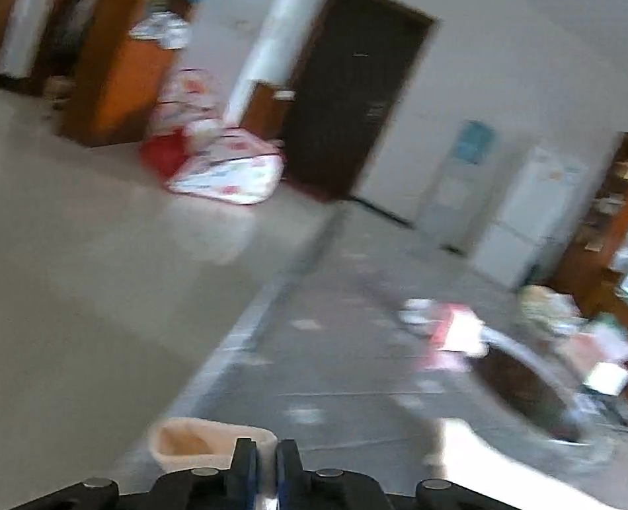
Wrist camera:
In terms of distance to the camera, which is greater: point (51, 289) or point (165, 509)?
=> point (51, 289)
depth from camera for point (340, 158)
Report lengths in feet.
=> 15.4 feet
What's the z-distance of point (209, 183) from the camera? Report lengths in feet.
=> 9.8 feet
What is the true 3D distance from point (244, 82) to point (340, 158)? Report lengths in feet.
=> 4.3 feet
